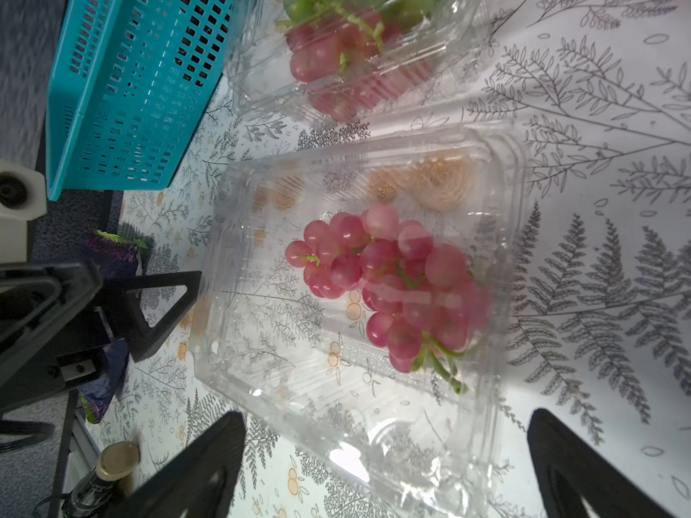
### Would you need to subtract from the basket seen at (138, 65)'s x-coordinate to reach the centre's x?
No.

### Which side edge of the image, left or right, would the basket seen at (138, 65) reach first if pushed sideways along the shortest route out?
Left.

